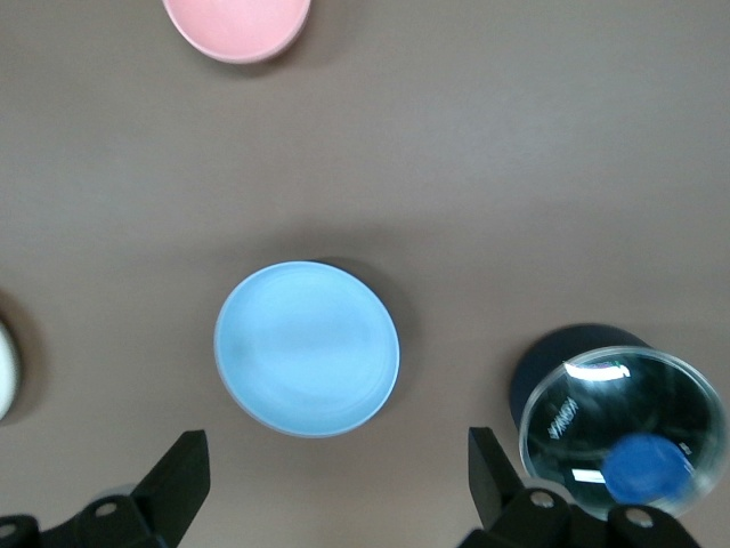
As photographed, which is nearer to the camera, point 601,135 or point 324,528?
point 601,135

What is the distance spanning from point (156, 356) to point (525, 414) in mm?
410

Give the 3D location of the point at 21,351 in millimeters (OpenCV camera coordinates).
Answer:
(-425, 92, 536)

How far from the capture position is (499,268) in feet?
1.478

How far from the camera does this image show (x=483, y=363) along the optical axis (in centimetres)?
47.4

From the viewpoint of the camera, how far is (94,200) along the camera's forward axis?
1.597ft

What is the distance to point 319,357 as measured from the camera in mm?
492

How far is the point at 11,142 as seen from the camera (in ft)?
1.588

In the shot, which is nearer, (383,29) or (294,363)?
(383,29)

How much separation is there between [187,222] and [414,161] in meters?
0.253

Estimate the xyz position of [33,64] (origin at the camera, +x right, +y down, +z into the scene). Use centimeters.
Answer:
(-35.4, -22.4, 46.4)

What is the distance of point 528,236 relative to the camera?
440 millimetres

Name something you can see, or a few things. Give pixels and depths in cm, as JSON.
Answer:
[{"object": "blue plate", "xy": [307, 347], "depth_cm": 49.1}]

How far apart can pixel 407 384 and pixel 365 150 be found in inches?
10.02

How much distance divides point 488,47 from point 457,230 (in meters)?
0.173

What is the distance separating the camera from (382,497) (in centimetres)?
52.1

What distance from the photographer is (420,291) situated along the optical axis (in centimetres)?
46.6
